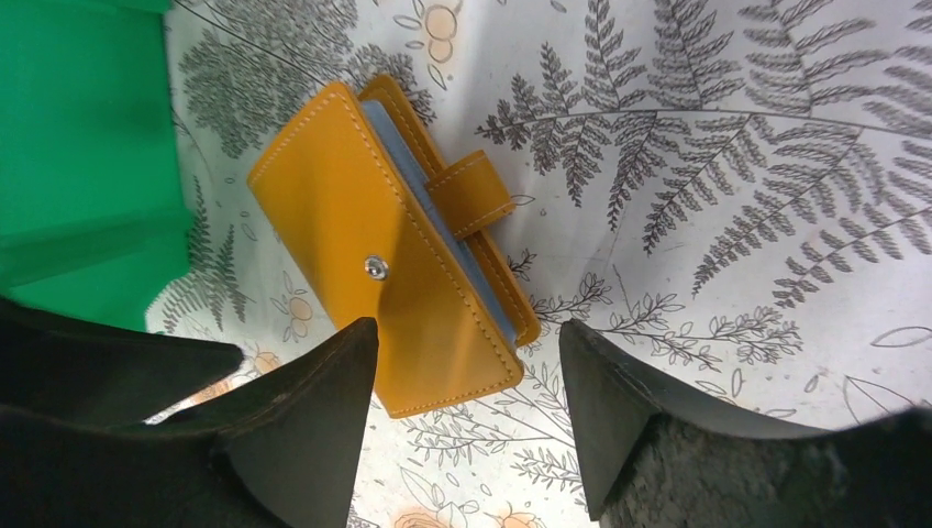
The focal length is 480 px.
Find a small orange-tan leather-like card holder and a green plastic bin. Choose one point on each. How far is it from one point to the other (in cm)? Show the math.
Small orange-tan leather-like card holder: at (379, 213), depth ≈ 14.2 cm
Green plastic bin: at (95, 219), depth ≈ 18.3 cm
Gap across the image ≈ 11.9 cm
Depth gap = 18.3 - 14.2 = 4.1 cm
Straight-line distance = √(gap across the image² + depth gap²) = √(11.9² + 4.1²) = 12.6 cm
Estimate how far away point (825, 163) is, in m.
0.118
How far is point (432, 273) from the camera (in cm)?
14.2
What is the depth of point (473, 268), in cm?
15.5
